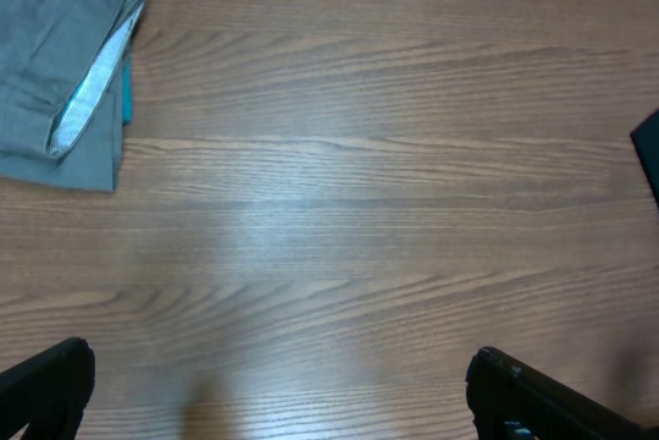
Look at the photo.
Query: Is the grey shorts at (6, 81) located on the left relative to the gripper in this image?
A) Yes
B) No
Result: A
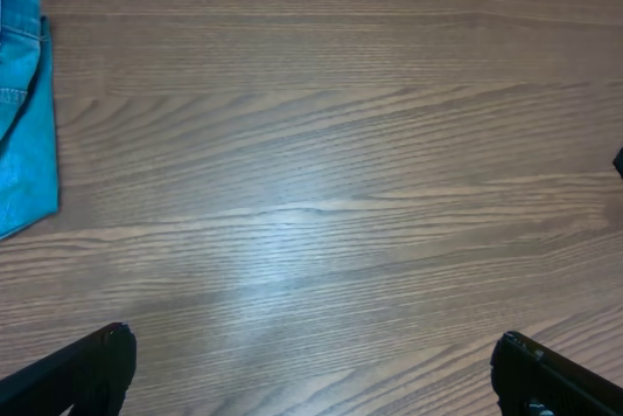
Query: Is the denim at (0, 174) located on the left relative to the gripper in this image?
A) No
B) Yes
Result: B
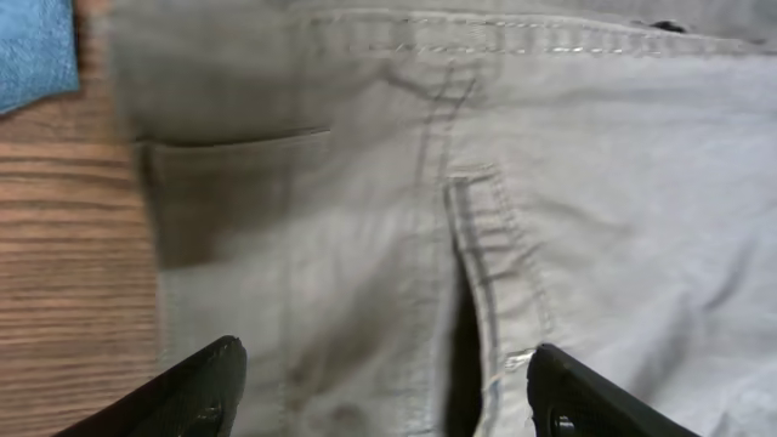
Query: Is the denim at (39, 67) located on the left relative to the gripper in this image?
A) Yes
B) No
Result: A
